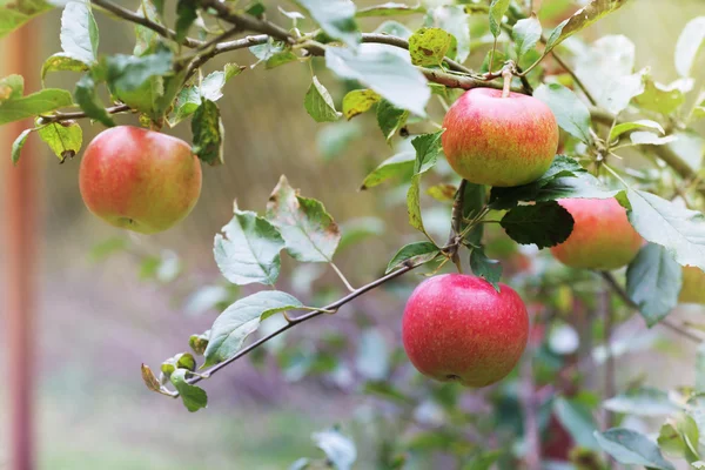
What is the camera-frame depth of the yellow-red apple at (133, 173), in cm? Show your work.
Opposite edges: (78, 179), (202, 179)
Real span across the line of sight ≈ 7.0 cm
Span in pixels = 202 − 78 = 124 px
Focal length ≈ 2850 px
Distance from the camera = focal length × real span / span in pixels = 2850 × 7.0 / 124 = 160.9 cm
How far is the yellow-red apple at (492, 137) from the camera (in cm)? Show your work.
Opposite edges: (441, 135), (559, 135)
Real span across the line of sight ≈ 6.5 cm
Span in pixels = 559 − 441 = 118 px
Distance from the camera = focal length × real span / span in pixels = 2850 × 6.5 / 118 = 157.0 cm
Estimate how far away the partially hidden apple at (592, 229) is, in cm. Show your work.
Opposite edges: (551, 247), (641, 247)
Real span across the line of sight ≈ 5.4 cm
Span in pixels = 641 − 551 = 90 px
Distance from the camera = focal length × real span / span in pixels = 2850 × 5.4 / 90 = 171.0 cm
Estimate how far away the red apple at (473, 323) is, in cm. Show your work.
Opposite edges: (401, 328), (529, 328)
Real span across the line of sight ≈ 7.2 cm
Span in pixels = 529 − 401 = 128 px
Distance from the camera = focal length × real span / span in pixels = 2850 × 7.2 / 128 = 160.3 cm
